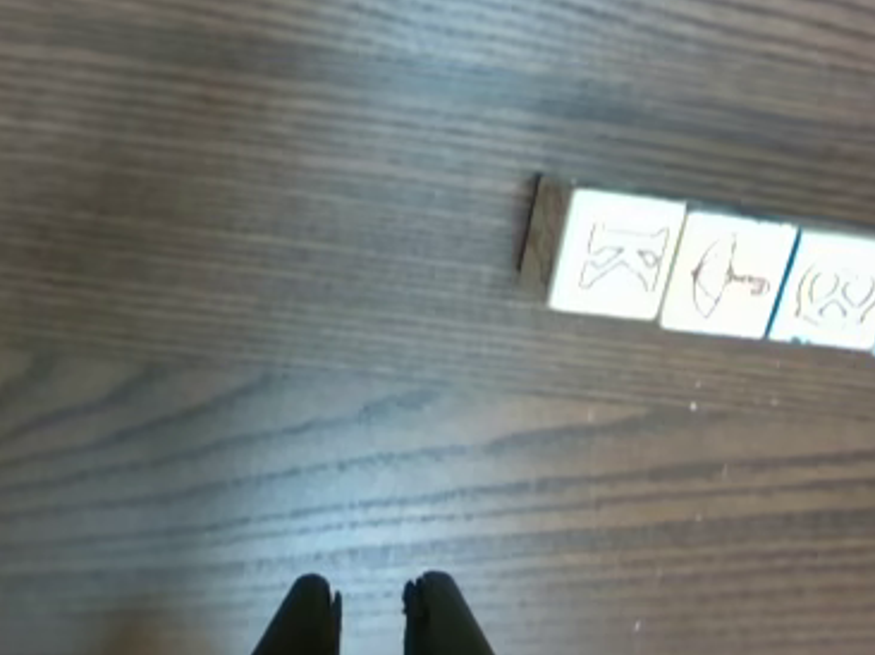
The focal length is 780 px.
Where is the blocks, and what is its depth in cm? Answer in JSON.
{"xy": [828, 304], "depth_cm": 19.8}
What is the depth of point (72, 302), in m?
0.214
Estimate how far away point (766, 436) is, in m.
0.245
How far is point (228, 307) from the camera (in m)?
0.217
